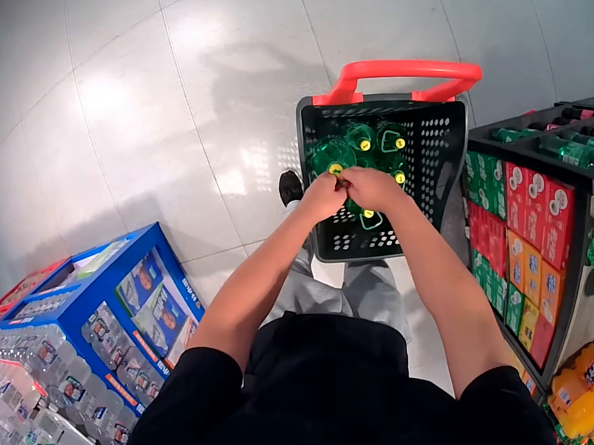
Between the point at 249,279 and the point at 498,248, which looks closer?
the point at 249,279

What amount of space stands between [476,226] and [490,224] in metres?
0.146

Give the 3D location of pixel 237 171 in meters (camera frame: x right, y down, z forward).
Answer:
(-0.257, -0.218, 1.245)

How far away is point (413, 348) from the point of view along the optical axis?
1.960 ft

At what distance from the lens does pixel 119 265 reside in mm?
1001

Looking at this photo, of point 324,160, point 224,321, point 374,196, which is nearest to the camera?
point 224,321

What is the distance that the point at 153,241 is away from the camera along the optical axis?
1308 millimetres

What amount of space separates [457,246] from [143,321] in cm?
153.7

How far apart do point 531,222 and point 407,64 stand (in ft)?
2.113

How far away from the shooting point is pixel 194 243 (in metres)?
1.384

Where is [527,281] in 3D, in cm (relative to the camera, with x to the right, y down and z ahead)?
(76.1, 21.5, 76.0)

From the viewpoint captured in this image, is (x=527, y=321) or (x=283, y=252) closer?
(x=283, y=252)

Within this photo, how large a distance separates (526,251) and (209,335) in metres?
0.910

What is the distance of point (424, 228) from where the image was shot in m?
0.425

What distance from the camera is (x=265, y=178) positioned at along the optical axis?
4.104 ft

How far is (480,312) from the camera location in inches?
12.45

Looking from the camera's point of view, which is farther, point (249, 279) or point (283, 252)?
point (283, 252)

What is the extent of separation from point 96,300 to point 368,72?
3.430 ft

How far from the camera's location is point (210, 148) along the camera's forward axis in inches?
48.25

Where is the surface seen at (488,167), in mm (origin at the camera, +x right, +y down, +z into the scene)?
(665, -185, 867)

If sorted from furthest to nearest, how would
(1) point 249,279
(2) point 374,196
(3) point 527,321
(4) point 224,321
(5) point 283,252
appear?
(3) point 527,321, (2) point 374,196, (5) point 283,252, (1) point 249,279, (4) point 224,321

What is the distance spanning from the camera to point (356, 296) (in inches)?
27.83

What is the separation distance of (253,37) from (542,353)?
1.643 meters
